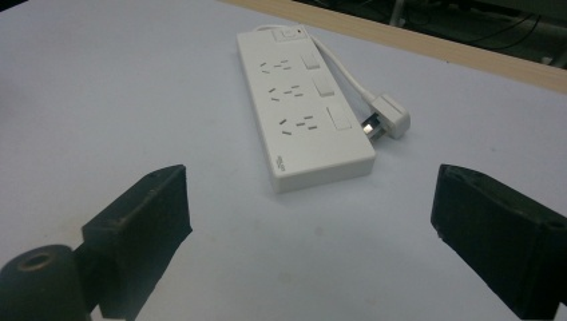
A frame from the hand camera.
(1) In this image, is the power strip narrower than 10 centimeters? Return JSON.
Solution: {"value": true}
(2) The switch at <325, 90> and the power strip: which of them is farther from the lens? Return JSON.
Solution: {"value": "switch"}
(3) How far off is the power strip at <317, 146> from the switch at <325, 90>? Answer in cm. Return JSON.
Solution: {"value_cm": 7.1}
